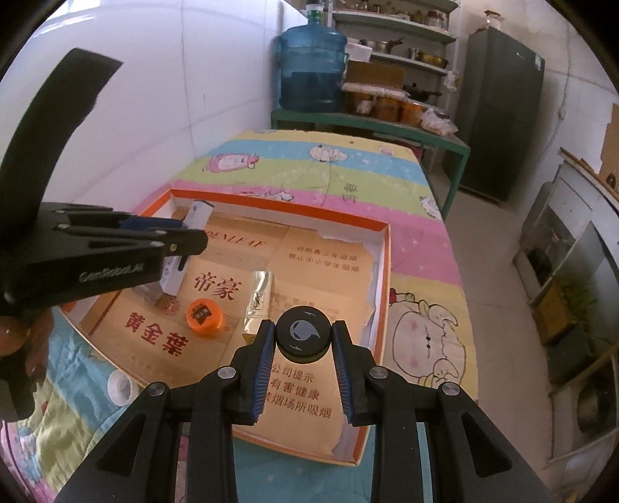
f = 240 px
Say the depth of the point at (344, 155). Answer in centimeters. I'd estimate 47.7 cm.
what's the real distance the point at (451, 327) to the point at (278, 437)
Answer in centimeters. Roughly 18.1 cm.
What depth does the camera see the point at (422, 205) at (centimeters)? Estimated at 34.8 cm.
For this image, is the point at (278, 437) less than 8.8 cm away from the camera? no
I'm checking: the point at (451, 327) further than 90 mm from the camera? yes
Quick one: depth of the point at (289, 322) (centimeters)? Looks like 11.9 cm.
